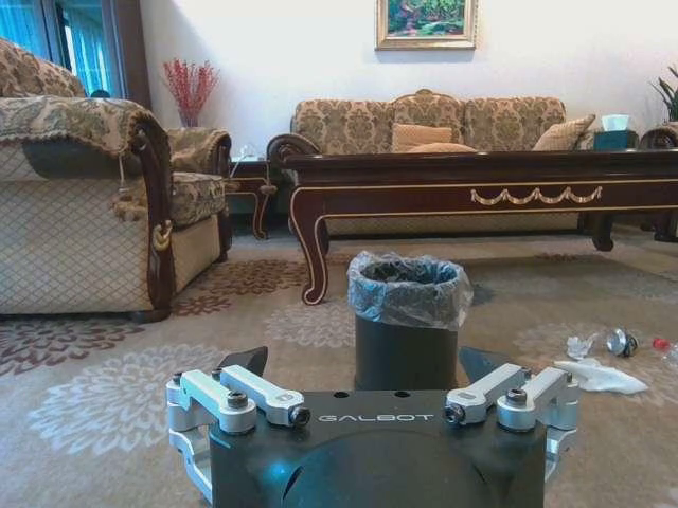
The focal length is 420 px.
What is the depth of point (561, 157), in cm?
133.4
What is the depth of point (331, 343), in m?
1.16
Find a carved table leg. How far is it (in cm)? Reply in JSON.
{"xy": [604, 221], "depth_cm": 219.2}
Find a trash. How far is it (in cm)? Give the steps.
Position in the image: (594, 376)
Edges: (599, 391), (602, 365)
Apparent span = √((602 − 599)² + (391 − 365)²) = 26 px
Real span ≈ 5.6 cm
Distance = focal length × real span / apparent span = 420 × 5.6 / 26 = 90.5 cm
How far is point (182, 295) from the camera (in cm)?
161.3
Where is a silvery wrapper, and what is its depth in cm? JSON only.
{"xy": [425, 291], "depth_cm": 76.7}
